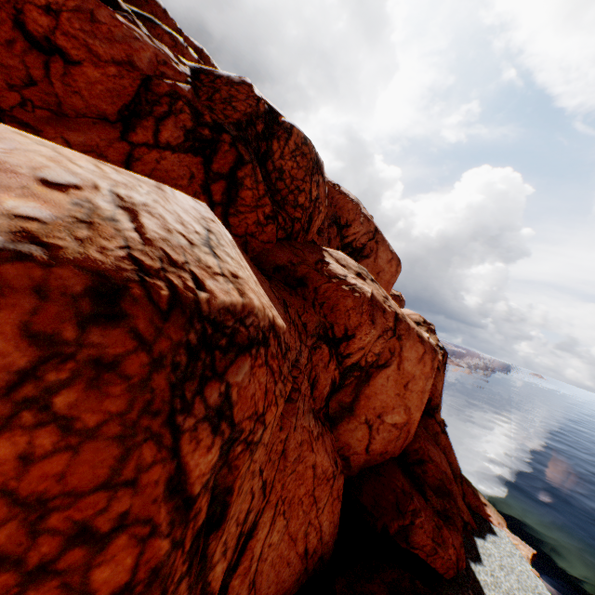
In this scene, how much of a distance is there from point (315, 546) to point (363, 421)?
303 inches

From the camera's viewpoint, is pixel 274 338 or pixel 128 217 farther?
pixel 274 338

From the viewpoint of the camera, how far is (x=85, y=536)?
3338 mm

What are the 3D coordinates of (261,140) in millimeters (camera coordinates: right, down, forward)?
(-1768, -7738, 14695)

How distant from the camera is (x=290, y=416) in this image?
35.7 feet

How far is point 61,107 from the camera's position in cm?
1006

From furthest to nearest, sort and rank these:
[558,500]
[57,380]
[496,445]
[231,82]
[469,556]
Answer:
[496,445] > [558,500] > [469,556] > [231,82] > [57,380]

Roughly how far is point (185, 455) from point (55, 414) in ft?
5.69

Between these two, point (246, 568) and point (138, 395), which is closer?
point (138, 395)

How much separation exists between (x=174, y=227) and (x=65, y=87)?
920 cm

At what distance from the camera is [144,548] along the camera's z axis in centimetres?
372

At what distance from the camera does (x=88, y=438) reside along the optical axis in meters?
3.34

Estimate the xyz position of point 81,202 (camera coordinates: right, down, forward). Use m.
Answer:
(-3.12, -1.37, 4.29)

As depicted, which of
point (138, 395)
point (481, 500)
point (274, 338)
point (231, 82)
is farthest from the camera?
point (481, 500)

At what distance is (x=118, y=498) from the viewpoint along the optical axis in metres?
3.49

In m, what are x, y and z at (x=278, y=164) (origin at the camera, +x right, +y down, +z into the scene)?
(-0.99, -6.95, 15.50)

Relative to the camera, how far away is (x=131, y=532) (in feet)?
11.7

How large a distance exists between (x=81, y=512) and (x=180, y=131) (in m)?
12.2

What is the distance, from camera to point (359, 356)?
15.9 m

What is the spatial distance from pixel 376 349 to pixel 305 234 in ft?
27.3

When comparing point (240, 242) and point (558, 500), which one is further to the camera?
point (558, 500)

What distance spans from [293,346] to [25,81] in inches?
496

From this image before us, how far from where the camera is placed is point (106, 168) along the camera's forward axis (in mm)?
5586
